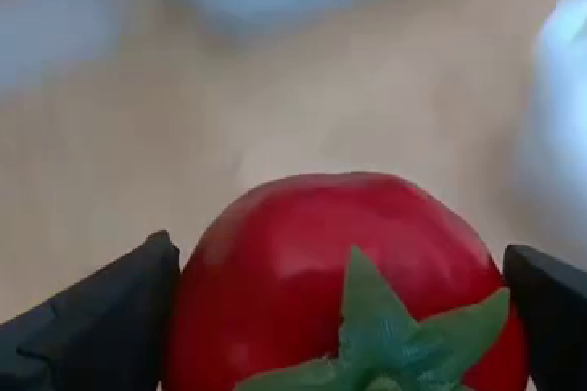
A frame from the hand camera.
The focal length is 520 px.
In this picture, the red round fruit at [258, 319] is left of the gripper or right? Left, that's it.
